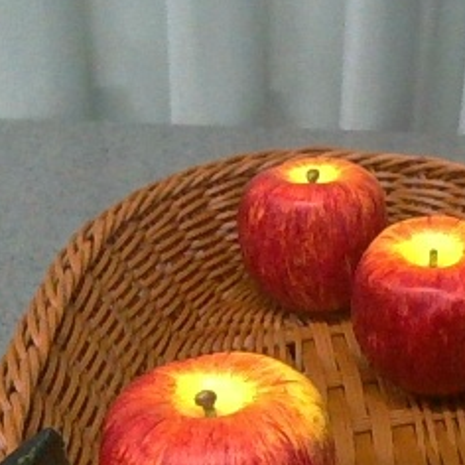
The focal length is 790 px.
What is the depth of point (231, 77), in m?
0.655
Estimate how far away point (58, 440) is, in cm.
9.9
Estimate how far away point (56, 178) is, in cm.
56.1
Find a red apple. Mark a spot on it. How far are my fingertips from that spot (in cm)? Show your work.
Where the fingertips would meet: at (380, 437), depth ≈ 10.2 cm
Red apple: at (310, 211), depth ≈ 34.4 cm
Ahead = object depth - fingertip depth = 34.4 - 10.2 = 24.2 cm
Right of the fingertips ≈ -1.0 cm
Down from the fingertips ≈ -4.7 cm
Total distance = √(ahead² + right² + down²) = √(24.2² + (-1.0)² + (-4.7)²) = 24.7 cm
